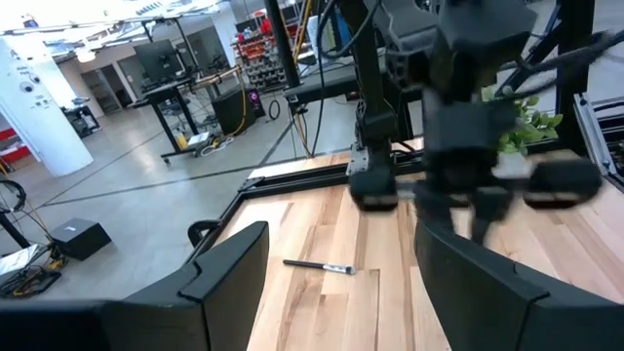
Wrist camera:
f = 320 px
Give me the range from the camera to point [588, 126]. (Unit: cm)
54.3 centimeters from the camera.
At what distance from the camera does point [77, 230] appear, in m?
Approximately 2.767 meters.
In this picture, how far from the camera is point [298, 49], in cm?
Estimated at 123.2 centimeters.
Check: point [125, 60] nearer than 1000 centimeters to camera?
Yes
